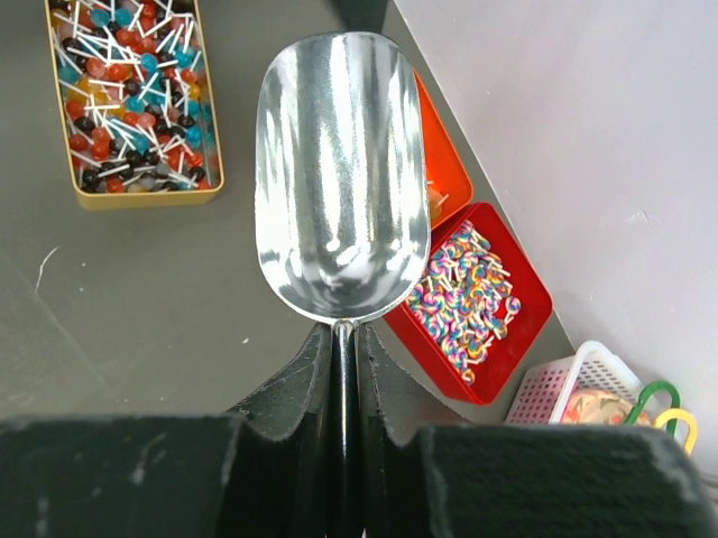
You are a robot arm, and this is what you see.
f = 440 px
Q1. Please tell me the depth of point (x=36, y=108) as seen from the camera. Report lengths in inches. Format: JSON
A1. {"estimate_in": 14.4}

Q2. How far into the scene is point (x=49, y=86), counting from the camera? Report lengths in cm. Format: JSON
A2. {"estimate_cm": 37.2}

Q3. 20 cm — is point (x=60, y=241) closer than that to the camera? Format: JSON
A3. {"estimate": false}

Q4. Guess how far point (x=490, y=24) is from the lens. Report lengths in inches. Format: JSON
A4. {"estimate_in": 19.6}

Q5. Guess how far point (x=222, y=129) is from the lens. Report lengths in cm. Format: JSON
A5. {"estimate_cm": 44.3}

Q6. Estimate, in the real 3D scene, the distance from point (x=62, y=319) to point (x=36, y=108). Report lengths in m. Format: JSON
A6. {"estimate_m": 0.180}

